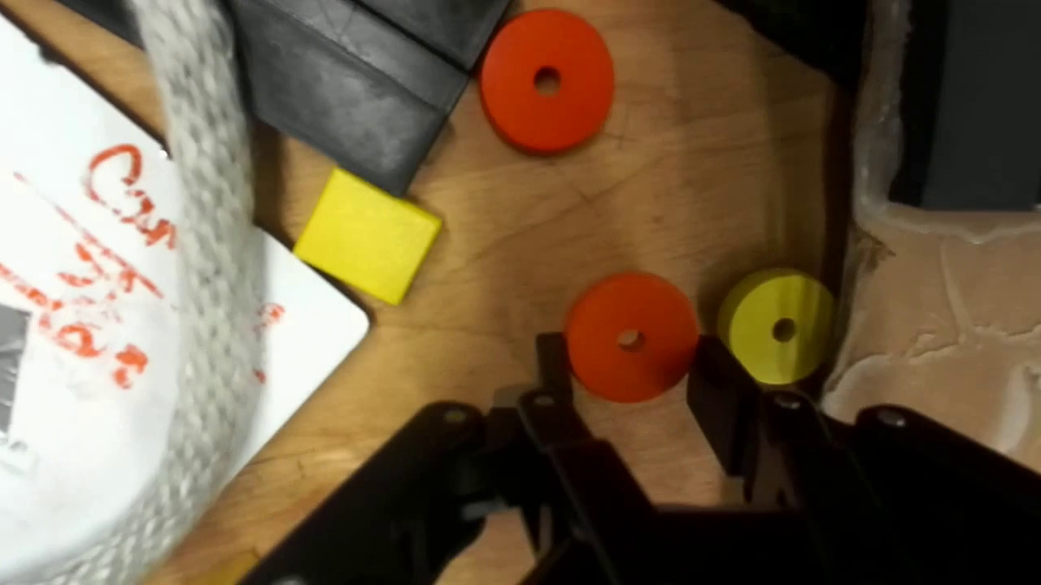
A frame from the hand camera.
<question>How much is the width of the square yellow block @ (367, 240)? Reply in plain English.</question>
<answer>My estimate is 0.031 metres.</answer>
